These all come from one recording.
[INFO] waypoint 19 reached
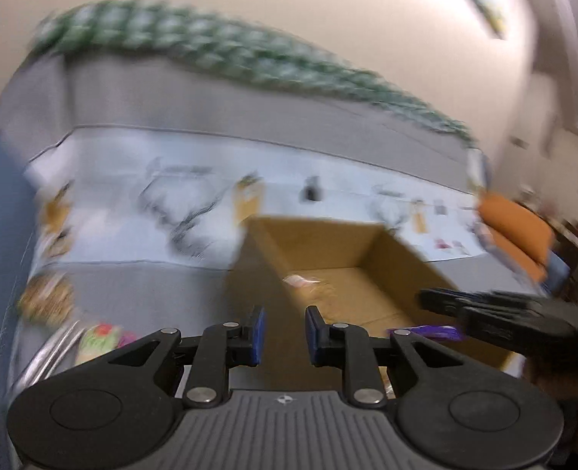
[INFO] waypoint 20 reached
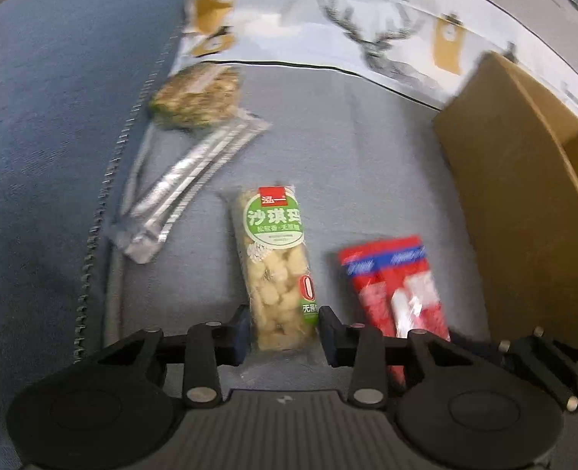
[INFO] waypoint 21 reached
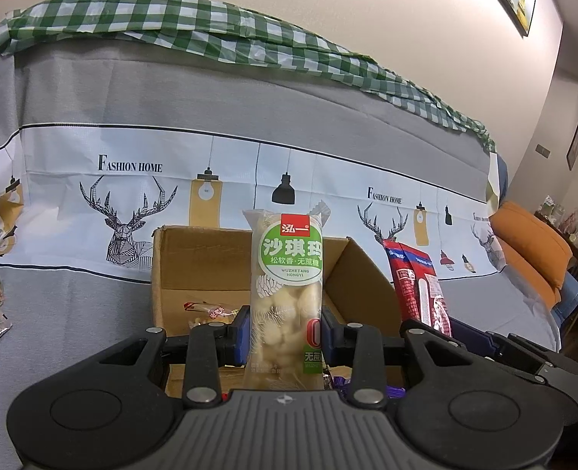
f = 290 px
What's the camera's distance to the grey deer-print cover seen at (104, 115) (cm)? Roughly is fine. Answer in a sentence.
The range from the camera to the grey deer-print cover seen at (104, 115) is 39 centimetres.
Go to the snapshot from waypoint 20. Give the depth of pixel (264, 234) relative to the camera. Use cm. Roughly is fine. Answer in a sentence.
From the lens, pixel (264, 234) is about 15 centimetres away.
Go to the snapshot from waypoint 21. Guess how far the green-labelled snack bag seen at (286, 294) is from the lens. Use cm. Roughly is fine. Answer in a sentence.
The photo places the green-labelled snack bag seen at (286, 294) at a depth of 14 centimetres.
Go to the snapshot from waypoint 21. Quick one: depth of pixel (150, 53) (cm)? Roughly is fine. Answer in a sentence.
Measured from the camera, pixel (150, 53) is 39 centimetres away.
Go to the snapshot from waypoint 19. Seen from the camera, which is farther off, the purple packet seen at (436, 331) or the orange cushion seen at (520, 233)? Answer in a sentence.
Of the purple packet seen at (436, 331) and the orange cushion seen at (520, 233), the camera is farther from the orange cushion.
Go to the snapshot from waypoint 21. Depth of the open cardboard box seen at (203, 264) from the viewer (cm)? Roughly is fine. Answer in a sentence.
The range from the camera to the open cardboard box seen at (203, 264) is 35 centimetres.
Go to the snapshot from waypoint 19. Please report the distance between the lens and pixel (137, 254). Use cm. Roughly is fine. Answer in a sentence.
From the lens, pixel (137, 254) is about 40 centimetres away.
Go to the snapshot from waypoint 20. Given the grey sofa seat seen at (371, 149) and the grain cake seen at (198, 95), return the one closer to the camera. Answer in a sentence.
Weighing the grey sofa seat seen at (371, 149) against the grain cake seen at (198, 95) for camera distance, the nearer is the grain cake.
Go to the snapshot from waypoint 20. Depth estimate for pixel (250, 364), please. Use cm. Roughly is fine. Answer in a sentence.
Pixel (250, 364) has a depth from the camera of 16 centimetres.
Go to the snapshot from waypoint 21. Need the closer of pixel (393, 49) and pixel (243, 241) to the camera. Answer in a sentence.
Measured from the camera, the closer of pixel (393, 49) and pixel (243, 241) is pixel (243, 241).
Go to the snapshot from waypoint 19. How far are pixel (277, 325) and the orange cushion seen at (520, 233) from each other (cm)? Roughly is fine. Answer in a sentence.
Pixel (277, 325) and the orange cushion seen at (520, 233) are 133 centimetres apart.
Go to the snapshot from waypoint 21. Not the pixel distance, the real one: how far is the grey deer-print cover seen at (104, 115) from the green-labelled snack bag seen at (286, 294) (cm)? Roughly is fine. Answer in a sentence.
Taking depth into account, the grey deer-print cover seen at (104, 115) and the green-labelled snack bag seen at (286, 294) are 48 centimetres apart.
